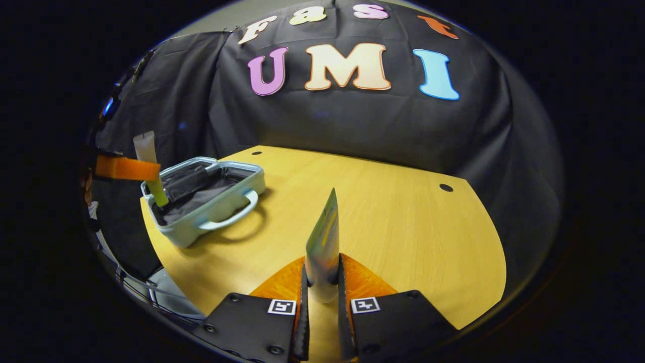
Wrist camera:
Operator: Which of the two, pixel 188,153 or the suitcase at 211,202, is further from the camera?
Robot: Pixel 188,153.
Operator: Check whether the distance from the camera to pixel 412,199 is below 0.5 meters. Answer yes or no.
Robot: Yes.
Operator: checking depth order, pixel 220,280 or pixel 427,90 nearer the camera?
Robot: Pixel 220,280.
